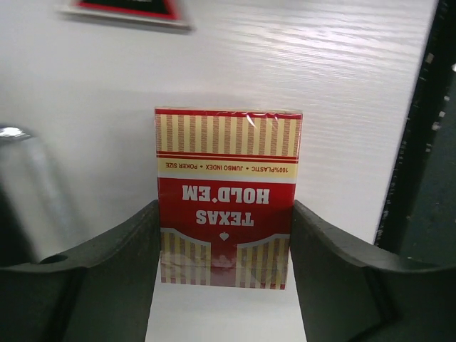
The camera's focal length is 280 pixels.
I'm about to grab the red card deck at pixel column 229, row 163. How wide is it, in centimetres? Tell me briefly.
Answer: I'd estimate 6.2 cm.
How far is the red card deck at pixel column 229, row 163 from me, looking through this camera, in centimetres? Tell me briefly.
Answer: 12.4 cm from the camera.
